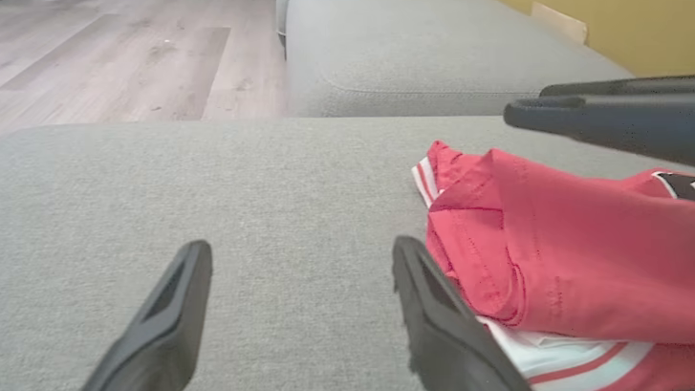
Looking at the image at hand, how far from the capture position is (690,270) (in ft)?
0.814

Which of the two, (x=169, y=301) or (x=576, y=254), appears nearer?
(x=169, y=301)

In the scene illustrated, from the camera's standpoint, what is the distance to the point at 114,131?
44.3 cm

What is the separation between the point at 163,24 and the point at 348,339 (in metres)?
2.479

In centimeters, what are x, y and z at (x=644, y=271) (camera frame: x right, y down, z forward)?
(15.2, 3.9, 25.1)

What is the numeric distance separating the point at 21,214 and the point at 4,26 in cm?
257.1

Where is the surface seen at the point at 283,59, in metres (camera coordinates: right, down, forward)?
(-0.268, -0.561, 1.926)

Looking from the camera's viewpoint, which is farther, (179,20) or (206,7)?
(206,7)

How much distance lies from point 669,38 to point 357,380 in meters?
0.856

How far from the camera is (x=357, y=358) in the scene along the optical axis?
9.16 inches

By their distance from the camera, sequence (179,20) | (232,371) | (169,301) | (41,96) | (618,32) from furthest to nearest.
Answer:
1. (179,20)
2. (41,96)
3. (618,32)
4. (232,371)
5. (169,301)

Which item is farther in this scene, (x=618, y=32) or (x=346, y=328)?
(x=618, y=32)

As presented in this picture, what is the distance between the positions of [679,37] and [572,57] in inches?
6.12

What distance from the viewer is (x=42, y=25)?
223.6 centimetres

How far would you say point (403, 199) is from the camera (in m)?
0.347

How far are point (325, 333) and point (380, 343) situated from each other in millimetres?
29

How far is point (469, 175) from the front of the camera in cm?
28.9

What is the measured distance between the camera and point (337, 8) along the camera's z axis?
3.431 feet

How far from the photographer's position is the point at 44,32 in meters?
2.113

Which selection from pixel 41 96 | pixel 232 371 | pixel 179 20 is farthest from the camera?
pixel 179 20

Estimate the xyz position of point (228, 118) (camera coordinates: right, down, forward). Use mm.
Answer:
(-365, -236, 1397)

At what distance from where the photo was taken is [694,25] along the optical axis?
76.5 cm

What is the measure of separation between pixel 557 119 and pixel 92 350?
25.2 cm
